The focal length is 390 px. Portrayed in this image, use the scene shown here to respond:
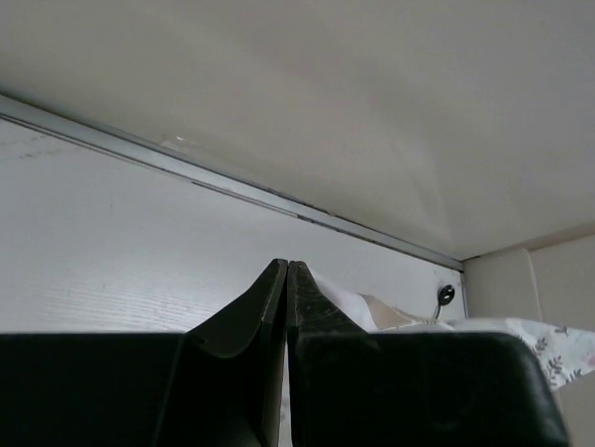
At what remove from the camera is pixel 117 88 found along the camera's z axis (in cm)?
42.0

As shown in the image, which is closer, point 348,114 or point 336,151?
point 348,114

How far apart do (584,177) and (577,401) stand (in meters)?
0.47

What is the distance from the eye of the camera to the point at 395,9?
12.82 inches

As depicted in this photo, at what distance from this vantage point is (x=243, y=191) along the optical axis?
59.4cm

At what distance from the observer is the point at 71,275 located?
0.41 meters

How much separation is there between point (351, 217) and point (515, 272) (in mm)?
469

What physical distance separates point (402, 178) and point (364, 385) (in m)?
0.60

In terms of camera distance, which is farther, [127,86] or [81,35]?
[127,86]

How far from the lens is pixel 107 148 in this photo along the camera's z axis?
18.81 inches

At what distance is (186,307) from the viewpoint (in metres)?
0.48

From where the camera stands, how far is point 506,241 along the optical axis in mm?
868

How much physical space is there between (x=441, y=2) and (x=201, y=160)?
359 millimetres

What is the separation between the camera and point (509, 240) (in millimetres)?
861

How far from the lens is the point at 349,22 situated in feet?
1.11

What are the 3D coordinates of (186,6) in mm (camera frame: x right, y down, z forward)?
(-94, -183, 326)

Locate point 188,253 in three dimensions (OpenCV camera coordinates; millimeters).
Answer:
(-142, 39, 508)

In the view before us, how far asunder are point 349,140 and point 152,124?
24.8cm

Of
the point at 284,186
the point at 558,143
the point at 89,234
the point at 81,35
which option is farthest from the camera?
the point at 284,186

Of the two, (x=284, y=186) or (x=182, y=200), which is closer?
(x=182, y=200)

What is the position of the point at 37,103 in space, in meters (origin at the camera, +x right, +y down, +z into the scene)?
(-0.297, -0.137, 0.441)

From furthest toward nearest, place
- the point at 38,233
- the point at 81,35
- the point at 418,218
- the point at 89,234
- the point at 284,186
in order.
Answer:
the point at 418,218
the point at 284,186
the point at 89,234
the point at 38,233
the point at 81,35

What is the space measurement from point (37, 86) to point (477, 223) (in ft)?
2.46
